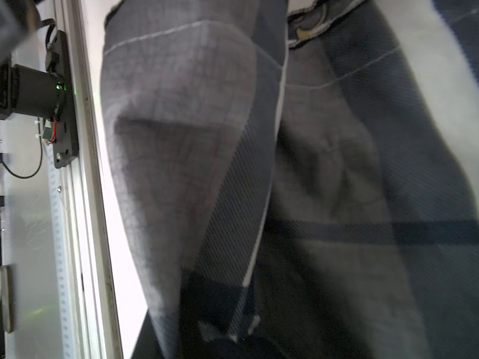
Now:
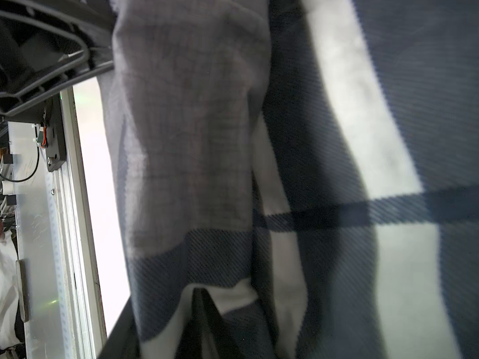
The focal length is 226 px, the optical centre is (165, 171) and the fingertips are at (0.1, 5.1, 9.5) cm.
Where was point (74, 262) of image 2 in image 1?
[82, 263]
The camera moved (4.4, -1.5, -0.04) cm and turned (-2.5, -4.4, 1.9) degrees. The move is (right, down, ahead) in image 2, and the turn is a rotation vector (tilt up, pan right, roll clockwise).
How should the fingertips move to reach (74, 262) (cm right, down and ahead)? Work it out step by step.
Same point in image 1: (82, 263)
Lens distortion: small
With the camera's turn undone = (82, 263) rotated by (2.5, 4.4, -1.9) degrees = (105, 252)
Parallax in x = 105 - 74 = 31 px
Pixels from centre = 105 - 165 = -60 px
Depth = (focal length × move right - pixels from centre × move ahead) / parallax = (226 × 4.4 - (-60) × (-0.04)) / 31 = (994.4 - 2.4) / 31 = 992 / 31 = 32.0 cm
Right of the camera ≈ -12.9 cm
Down from the camera ≈ 12.1 cm
From the fingertips = (right, down, depth) - fingertips = (-12.9, 12.1, 32.0) - (0.1, 5.1, 9.5) = (-13.0, 7.0, 22.5) cm
Is that point where the fingertips would close? no
